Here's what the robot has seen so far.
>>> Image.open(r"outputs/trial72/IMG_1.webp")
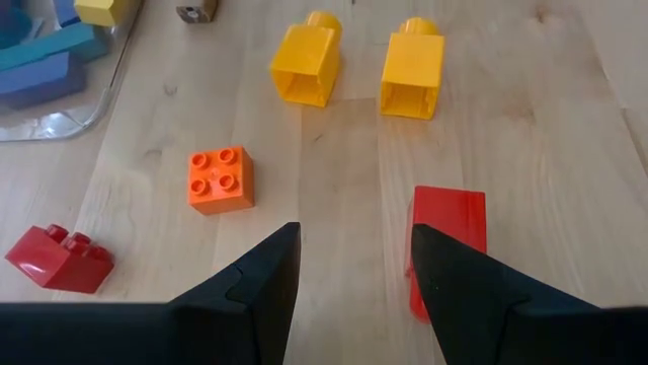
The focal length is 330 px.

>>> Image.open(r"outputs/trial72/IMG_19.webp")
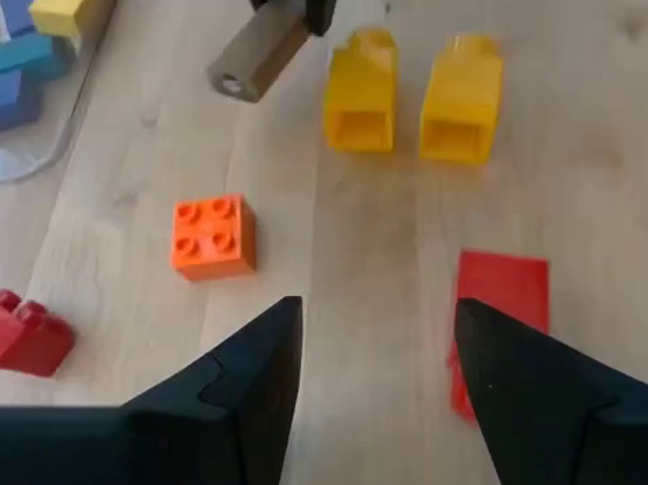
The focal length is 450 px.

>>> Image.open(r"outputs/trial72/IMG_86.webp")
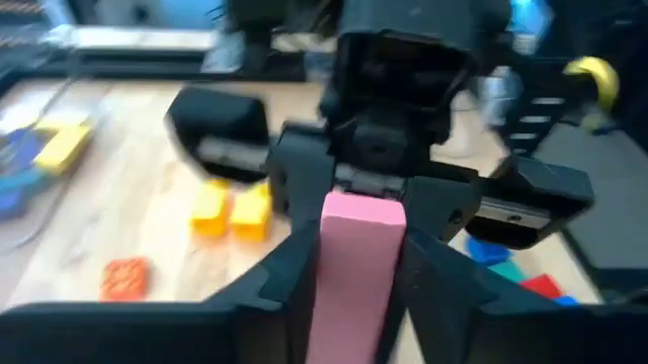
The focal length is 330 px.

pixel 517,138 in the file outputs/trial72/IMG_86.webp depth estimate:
0.511 m.
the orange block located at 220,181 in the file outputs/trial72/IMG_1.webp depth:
0.178 m.
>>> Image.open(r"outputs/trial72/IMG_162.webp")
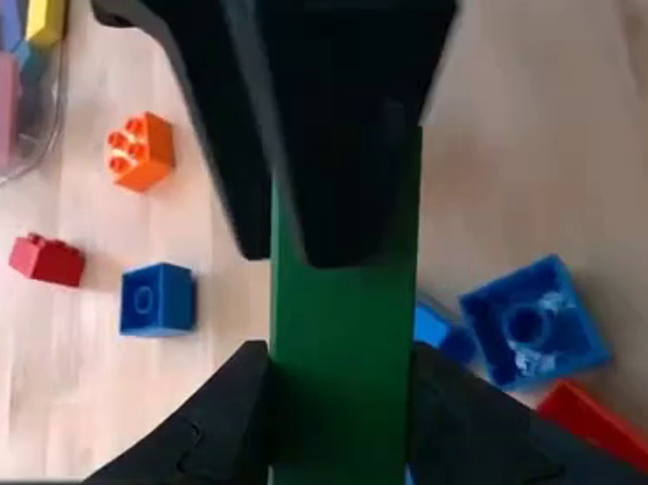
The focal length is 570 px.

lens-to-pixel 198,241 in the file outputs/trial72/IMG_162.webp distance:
0.288 m.
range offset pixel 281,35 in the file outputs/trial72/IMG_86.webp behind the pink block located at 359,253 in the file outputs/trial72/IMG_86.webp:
0.416 m.
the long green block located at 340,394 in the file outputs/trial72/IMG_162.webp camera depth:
0.093 m.
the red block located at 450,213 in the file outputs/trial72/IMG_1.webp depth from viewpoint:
0.146 m.
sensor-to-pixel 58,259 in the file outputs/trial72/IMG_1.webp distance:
0.160 m.
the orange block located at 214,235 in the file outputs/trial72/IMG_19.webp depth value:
0.195 m.
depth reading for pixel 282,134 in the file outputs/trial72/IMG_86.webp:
0.146 m.
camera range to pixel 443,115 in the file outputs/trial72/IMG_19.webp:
0.190 m.
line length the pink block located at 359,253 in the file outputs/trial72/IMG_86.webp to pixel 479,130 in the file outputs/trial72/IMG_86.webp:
0.473 m.
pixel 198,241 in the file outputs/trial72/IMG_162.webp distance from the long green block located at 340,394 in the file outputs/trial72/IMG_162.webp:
0.208 m.
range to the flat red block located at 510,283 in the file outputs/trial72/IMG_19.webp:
0.156 m.
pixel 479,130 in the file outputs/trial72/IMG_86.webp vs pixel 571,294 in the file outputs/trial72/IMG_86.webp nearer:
Pixel 571,294 in the file outputs/trial72/IMG_86.webp.
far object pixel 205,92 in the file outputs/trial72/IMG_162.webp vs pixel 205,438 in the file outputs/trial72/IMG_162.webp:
Pixel 205,92 in the file outputs/trial72/IMG_162.webp.
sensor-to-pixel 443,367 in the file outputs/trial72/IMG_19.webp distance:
0.178 m.
